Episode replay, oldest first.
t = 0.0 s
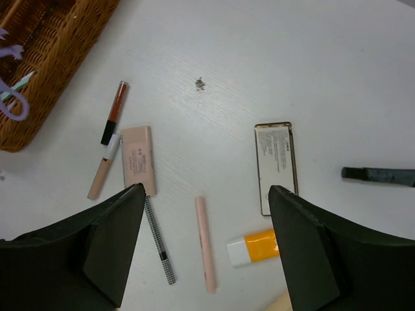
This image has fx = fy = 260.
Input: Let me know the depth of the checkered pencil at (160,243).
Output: From the lens, the checkered pencil at (160,243) is about 14.2 inches away.
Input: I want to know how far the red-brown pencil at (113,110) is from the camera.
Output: Measured from the camera, the red-brown pencil at (113,110) is 15.3 inches away.
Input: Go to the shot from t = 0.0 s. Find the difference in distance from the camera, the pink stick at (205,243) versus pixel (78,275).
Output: The difference in camera distance, the pink stick at (205,243) minus pixel (78,275), is 10.8 inches.
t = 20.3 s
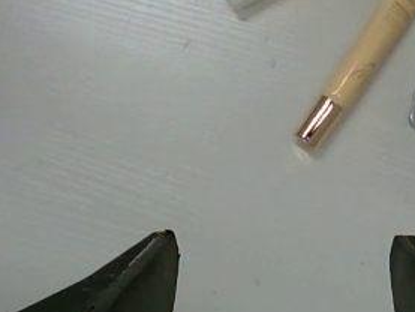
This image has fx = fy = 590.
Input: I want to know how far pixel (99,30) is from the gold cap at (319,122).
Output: As the crow flies, pixel (99,30) to the gold cap at (319,122) is 5.7 inches.
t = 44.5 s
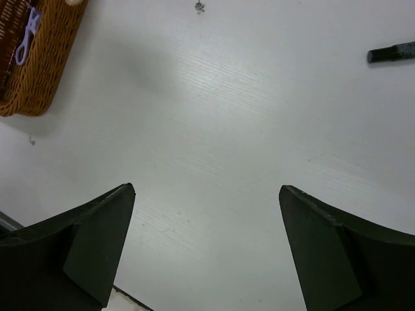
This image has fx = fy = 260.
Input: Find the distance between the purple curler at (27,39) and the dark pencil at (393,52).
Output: The real-world distance between the purple curler at (27,39) and the dark pencil at (393,52) is approximately 21.5 inches.
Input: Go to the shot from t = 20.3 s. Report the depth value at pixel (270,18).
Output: The camera sees pixel (270,18) at a depth of 14.0 inches.
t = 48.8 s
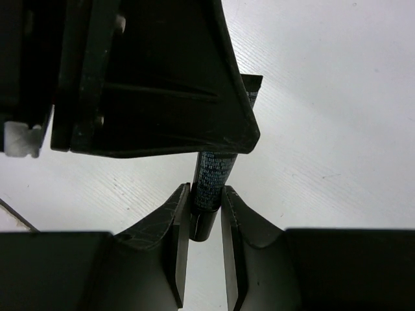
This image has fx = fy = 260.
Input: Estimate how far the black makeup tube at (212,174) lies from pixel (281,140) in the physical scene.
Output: The distance of pixel (281,140) from the black makeup tube at (212,174) is about 8.1 inches.
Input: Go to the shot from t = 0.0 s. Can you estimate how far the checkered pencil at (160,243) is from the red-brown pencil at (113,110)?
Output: The actual distance between the red-brown pencil at (113,110) and the checkered pencil at (160,243) is close to 8.3 inches.
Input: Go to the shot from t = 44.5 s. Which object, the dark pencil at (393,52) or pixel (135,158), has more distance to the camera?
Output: Between the dark pencil at (393,52) and pixel (135,158), the more distant from the lens is pixel (135,158).
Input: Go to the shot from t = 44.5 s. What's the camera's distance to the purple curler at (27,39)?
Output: From where the picture was taken, the purple curler at (27,39) is about 16.9 inches away.
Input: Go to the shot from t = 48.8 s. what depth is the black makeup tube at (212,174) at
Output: Relative to the camera, the black makeup tube at (212,174) sits at a depth of 5.0 inches.
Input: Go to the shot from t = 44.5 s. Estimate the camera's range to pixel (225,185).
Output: Pixel (225,185) appears at a camera distance of 13.7 inches.
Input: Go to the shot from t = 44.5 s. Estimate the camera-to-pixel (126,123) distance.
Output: The depth of pixel (126,123) is 15.4 inches.
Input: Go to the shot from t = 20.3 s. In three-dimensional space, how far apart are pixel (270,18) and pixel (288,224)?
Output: Pixel (288,224) lies at a distance from pixel (270,18) of about 4.9 inches.
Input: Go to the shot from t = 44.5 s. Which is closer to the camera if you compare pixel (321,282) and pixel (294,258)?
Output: Between pixel (321,282) and pixel (294,258), the one closer to the camera is pixel (321,282).
